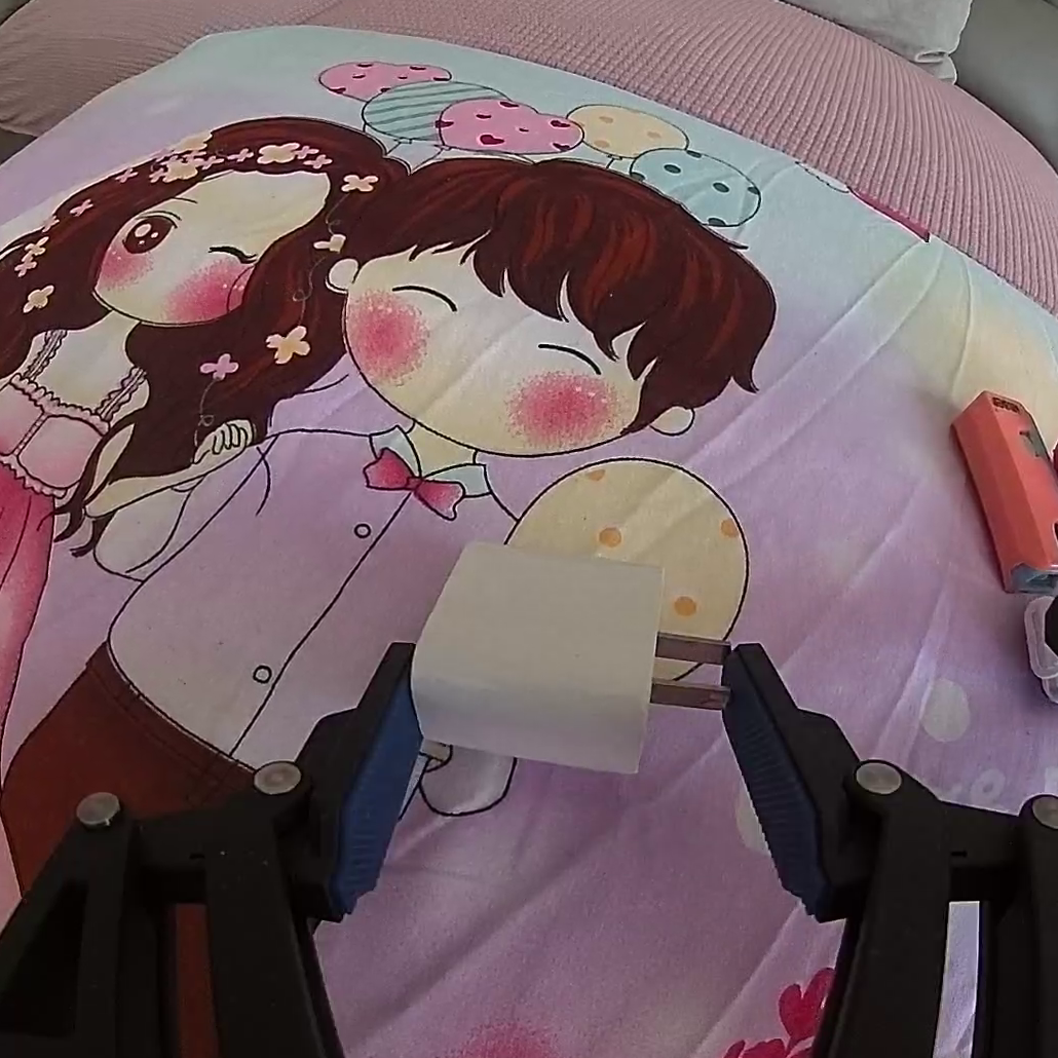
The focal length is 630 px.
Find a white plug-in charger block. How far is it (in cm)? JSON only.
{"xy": [535, 649], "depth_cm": 11.0}
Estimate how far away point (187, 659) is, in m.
0.121
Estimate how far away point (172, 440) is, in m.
0.146
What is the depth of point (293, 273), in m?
0.175
